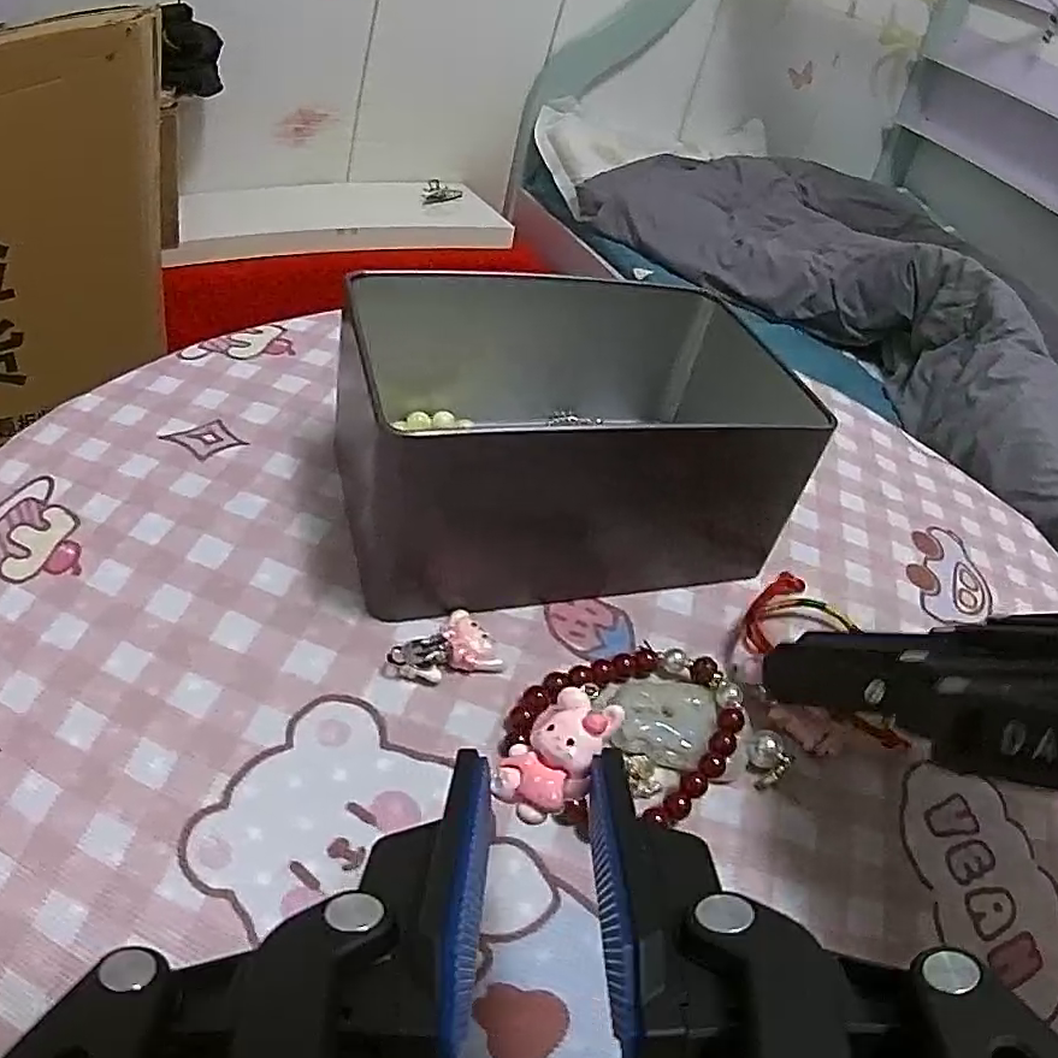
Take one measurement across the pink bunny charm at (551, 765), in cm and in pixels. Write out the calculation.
Physical span ≈ 3.4 cm
Endpoints: (516, 804), (603, 709)
Span in pixels = √((603 − 516)² + (804 − 709)²) = 129 px
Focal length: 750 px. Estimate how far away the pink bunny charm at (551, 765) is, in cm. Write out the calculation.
Distance from the camera = focal length × physical span ÷ span in pixels = 750 × 3.4 ÷ 129 = 19.8 cm
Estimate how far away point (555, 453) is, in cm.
18.8
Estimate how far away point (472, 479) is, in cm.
18.5
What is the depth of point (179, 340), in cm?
112.8
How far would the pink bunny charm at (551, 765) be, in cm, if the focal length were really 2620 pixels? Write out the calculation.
Distance from the camera = focal length × physical span ÷ span in pixels = 2620 × 3.4 ÷ 129 = 69.1 cm
